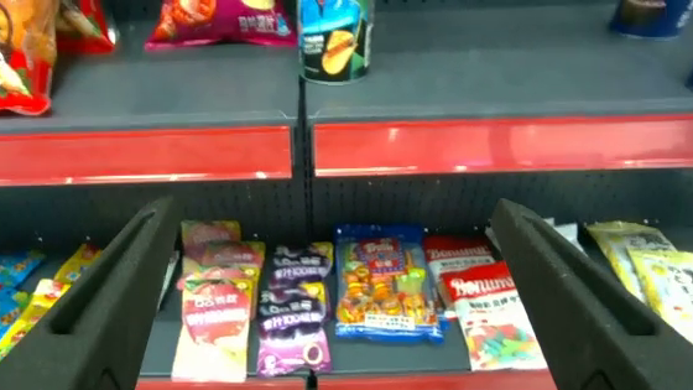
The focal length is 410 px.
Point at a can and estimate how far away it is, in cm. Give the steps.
Location: (334, 20)
Endpoints: (300, 42), (369, 42)
Apparent span = 369 − 300 = 69 px
Actual span ≈ 6.2 cm
Distance = focal length × actual span / apparent span = 410 × 6.2 / 69 = 36.8 cm
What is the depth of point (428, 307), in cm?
63.6
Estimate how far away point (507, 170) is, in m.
0.325
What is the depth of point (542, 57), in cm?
40.4
